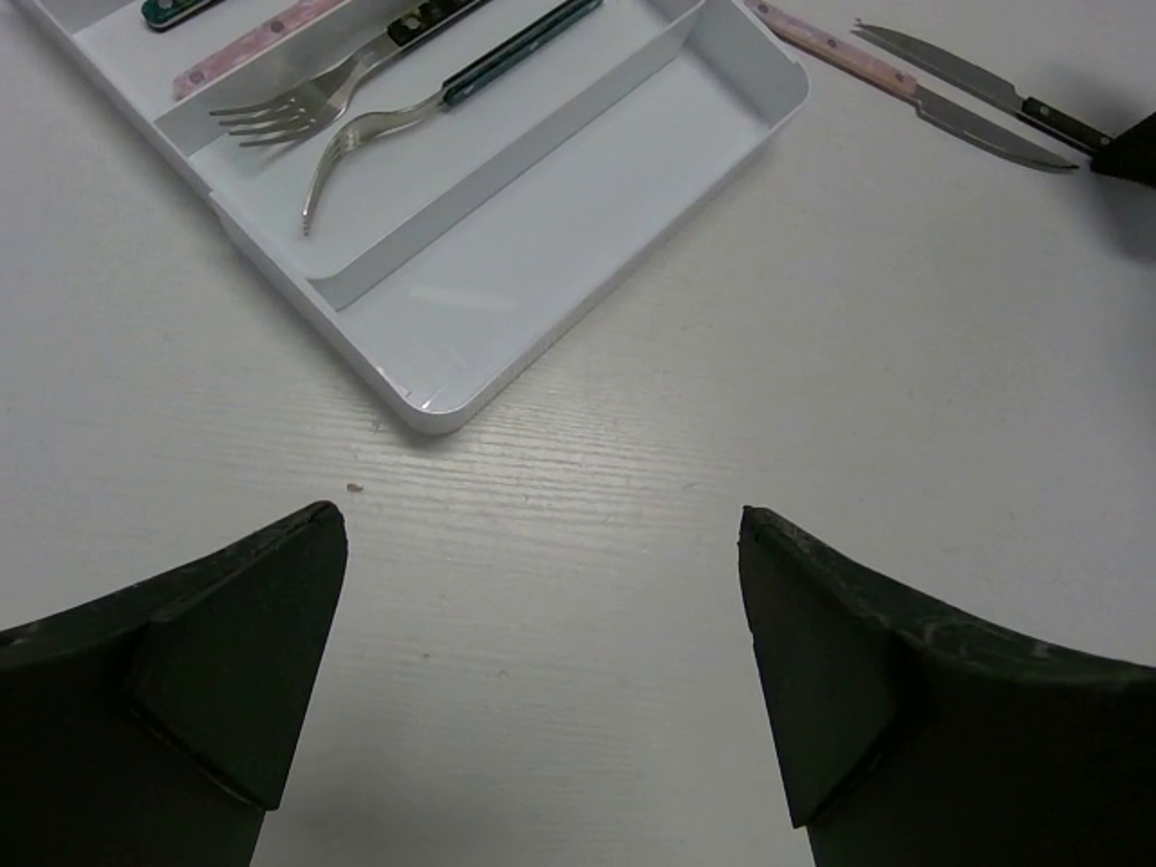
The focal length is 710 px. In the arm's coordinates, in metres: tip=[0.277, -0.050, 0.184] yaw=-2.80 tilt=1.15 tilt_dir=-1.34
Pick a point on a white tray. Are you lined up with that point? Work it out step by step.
White tray: pixel (472, 233)
Going straight down, the gripper lands at: (460, 572)
Offset right in the picture ≈ 0.000 m
Offset up in the picture ≈ 0.164 m
Picture right, in the arm's axes = (cos(yaw), sin(yaw)) = (cos(-2.80), sin(-2.80)) = (-0.942, -0.335)
Picture up, in the arm's axes = (-sin(yaw), cos(yaw)) = (0.335, -0.942)
Move = offset right × picture right + offset up × picture up = 0.000 × (-0.942, -0.335) + 0.164 × (0.335, -0.942) = (0.055, -0.154) m
New position = tip + move = (0.277, -0.050) + (0.055, -0.154) = (0.332, -0.204) m
Length of the move = √(0.055² + (-0.154)²) = 0.164 m
Lined up (within 0.02 m)? 0.164 ≥ 0.02, so no
